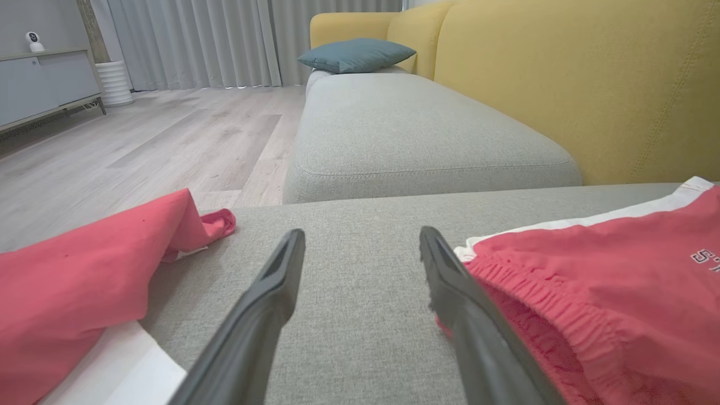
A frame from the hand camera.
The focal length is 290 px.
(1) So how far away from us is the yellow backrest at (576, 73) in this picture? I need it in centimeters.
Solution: Estimated at 59 cm.
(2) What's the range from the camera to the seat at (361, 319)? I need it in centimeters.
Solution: The camera is 18 cm from the seat at (361, 319).
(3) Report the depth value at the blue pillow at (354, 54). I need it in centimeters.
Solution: I'd estimate 147 cm.
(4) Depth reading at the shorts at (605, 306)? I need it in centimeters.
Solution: 12 cm.
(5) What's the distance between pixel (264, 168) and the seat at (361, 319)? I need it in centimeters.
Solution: My estimate is 126 cm.
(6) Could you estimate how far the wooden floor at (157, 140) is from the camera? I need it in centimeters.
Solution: That's 172 cm.
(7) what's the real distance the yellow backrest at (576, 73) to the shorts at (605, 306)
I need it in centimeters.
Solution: Looks like 66 cm.
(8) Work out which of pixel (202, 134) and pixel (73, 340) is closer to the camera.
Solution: Pixel (73, 340) is the nearer one.
